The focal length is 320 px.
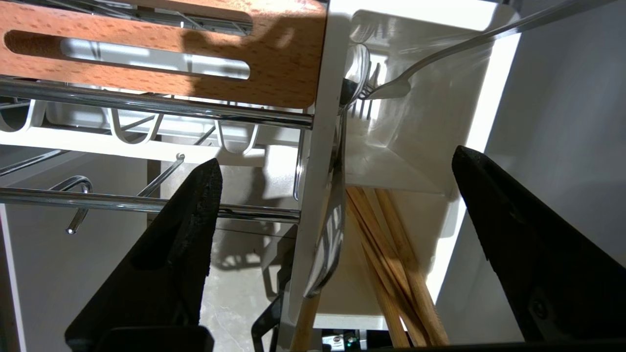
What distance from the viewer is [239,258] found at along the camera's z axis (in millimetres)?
806

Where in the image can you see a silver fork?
(391, 88)

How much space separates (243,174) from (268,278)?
0.962ft

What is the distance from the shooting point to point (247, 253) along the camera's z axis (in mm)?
801

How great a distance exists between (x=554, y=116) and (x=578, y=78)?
0.057ft

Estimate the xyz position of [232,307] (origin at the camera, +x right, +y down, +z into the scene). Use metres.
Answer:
(-0.213, 0.348, 0.866)

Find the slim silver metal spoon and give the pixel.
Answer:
(328,230)

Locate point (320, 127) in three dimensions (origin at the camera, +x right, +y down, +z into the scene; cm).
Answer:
(0.4, -2.1, 12.3)

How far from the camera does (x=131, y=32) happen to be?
11.4cm

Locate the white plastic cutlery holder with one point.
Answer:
[416, 142]

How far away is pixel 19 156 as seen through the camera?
0.329 meters

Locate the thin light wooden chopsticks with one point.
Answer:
[396, 254]

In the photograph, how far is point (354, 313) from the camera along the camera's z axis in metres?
0.164

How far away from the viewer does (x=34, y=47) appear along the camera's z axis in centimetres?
12.0

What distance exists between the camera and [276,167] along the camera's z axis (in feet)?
2.432

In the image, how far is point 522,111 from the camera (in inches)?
6.05
